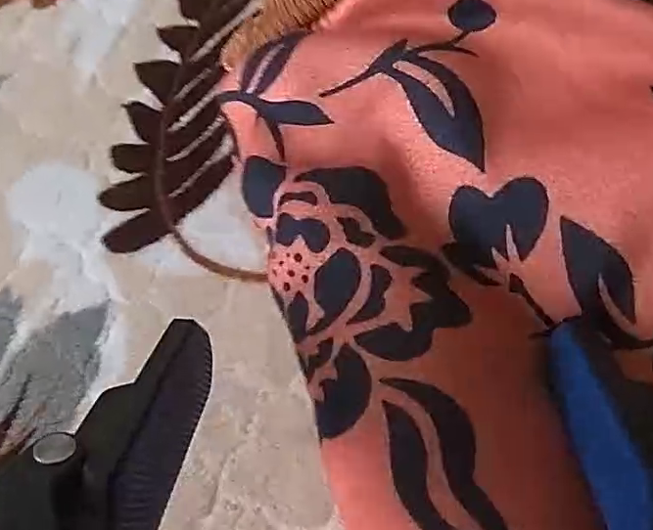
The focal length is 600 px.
What is the distance between the camera and the surface at (388, 434), in mm? Roughly is fine. Format: JSON
Answer: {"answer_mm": 98}
Estimate the camera's range to the surface at (376, 387). Use mm. Roughly is fine. Format: JSON
Answer: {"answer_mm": 103}
If I'm looking through this camera, how far away is the surface at (200, 188), in mm? Roughly is fine. Format: JSON
Answer: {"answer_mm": 195}
Is the surface at (311, 419) set back farther from the camera than the surface at (490, 305)? Format: JSON
Answer: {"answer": true}
